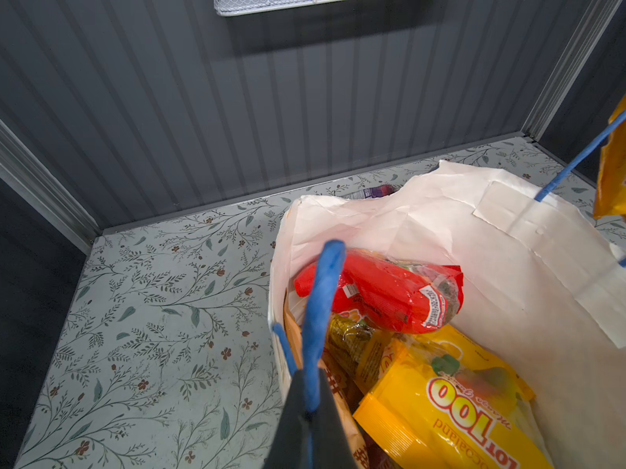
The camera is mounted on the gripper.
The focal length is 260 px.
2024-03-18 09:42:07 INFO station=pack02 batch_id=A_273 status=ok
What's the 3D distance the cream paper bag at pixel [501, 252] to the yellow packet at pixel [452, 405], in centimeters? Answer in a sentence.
The real-world distance between the cream paper bag at pixel [501, 252] and the yellow packet at pixel [452, 405] is approximately 14.6 centimetres.

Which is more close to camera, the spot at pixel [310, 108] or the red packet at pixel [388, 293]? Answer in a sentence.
Looking at the spot at pixel [310, 108] and the red packet at pixel [388, 293], the camera sits closer to the red packet at pixel [388, 293].

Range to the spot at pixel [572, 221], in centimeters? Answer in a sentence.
Along the camera's viewing axis, the spot at pixel [572, 221] is 21.0 centimetres out.

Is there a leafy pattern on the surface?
Yes, leaves and flowers.

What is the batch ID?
The batch ID is A_273.

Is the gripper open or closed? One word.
Closed

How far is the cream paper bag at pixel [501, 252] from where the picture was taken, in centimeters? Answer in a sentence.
The range from the camera to the cream paper bag at pixel [501, 252] is 26.4 centimetres.

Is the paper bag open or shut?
The paper bag is open at the top.

